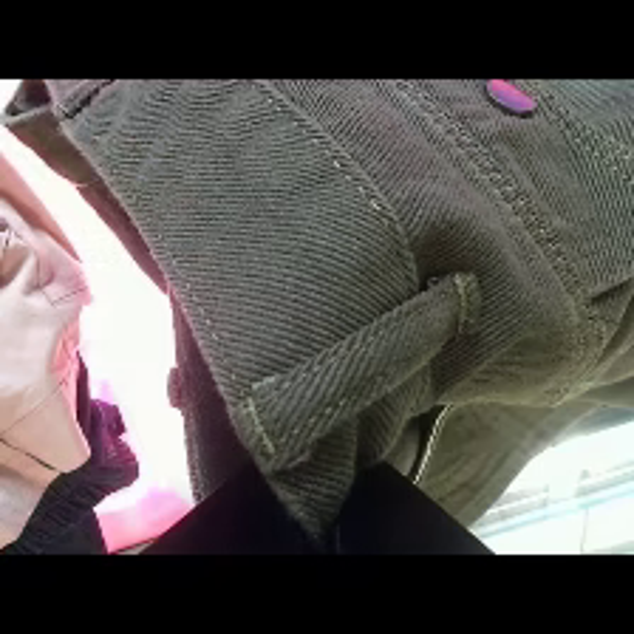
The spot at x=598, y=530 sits 18in from the camera.
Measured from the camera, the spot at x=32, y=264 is 15in away.
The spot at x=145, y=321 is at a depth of 16in.
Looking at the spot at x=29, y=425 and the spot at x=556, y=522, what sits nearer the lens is the spot at x=29, y=425.
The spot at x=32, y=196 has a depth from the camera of 15in.
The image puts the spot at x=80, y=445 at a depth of 15in.
